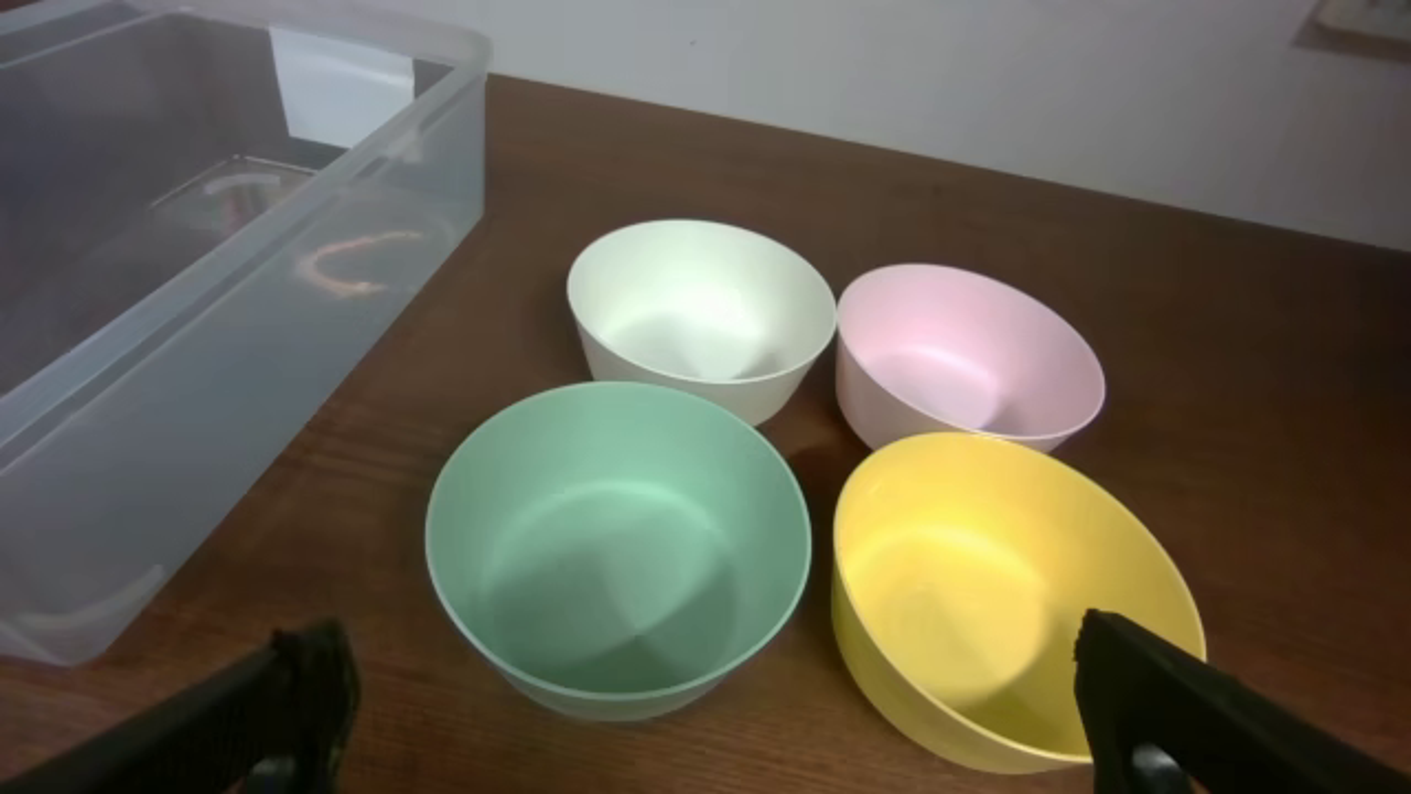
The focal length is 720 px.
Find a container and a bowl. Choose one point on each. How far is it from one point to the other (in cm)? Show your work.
Container: at (702, 305), depth ≈ 37.4 cm
Bowl: at (620, 517), depth ≈ 27.6 cm
Gap across the image ≈ 9.9 cm
Depth gap = 37.4 - 27.6 = 9.8 cm
Total distance = sqrt(gap across the image^2 + depth gap^2) = sqrt(9.9^2 + 9.8^2) = 13.9 cm
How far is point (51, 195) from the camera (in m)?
0.335
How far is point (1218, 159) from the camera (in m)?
0.553
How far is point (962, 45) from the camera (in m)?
0.530
